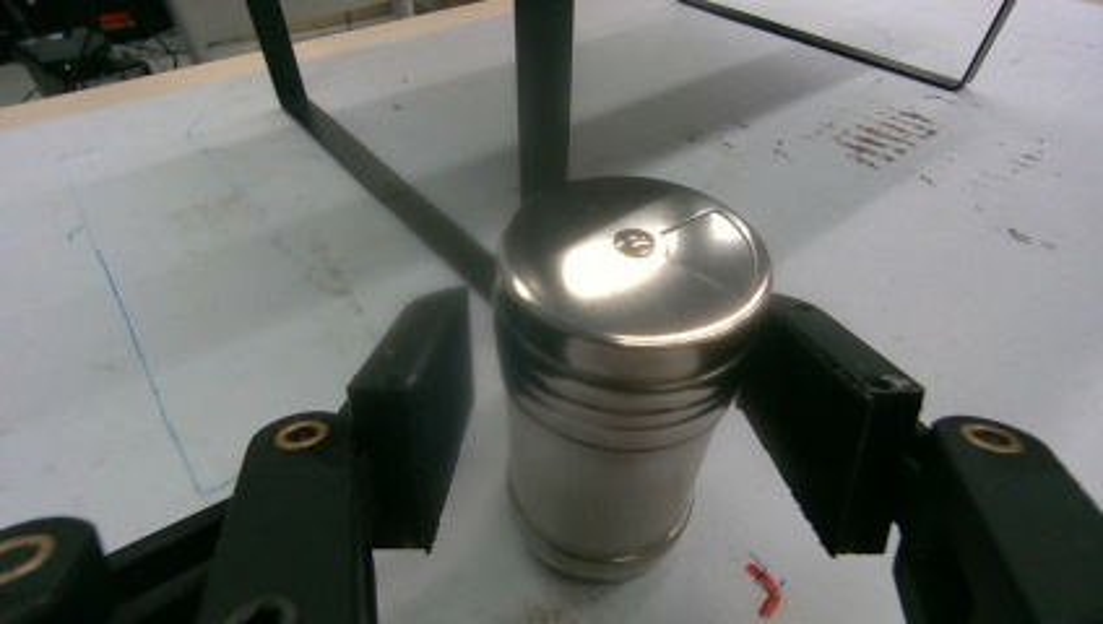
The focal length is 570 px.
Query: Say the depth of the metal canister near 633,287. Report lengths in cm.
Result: 6.9 cm.
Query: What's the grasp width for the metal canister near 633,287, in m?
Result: 0.033 m.
